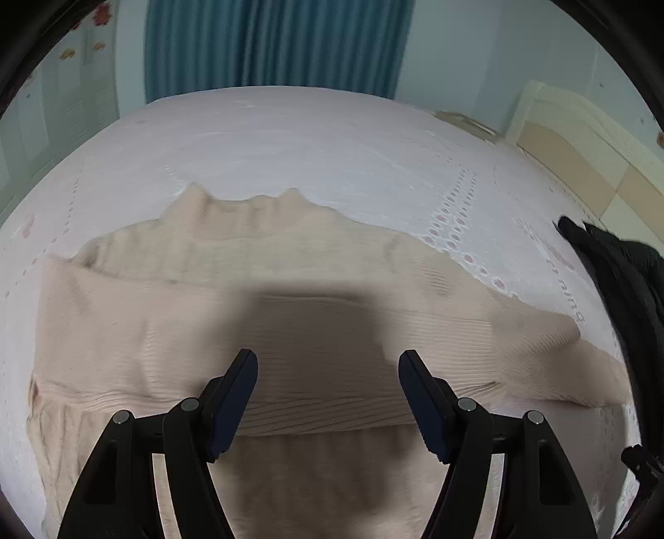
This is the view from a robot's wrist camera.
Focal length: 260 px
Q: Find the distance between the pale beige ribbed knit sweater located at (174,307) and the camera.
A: 7.0 in
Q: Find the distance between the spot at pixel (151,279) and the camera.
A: 7.7 in
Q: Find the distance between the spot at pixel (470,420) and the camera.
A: 2.5 in
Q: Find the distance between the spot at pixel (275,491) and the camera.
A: 4.3 in
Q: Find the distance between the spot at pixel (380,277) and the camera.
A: 9.2 in
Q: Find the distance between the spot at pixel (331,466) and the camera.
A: 4.9 in
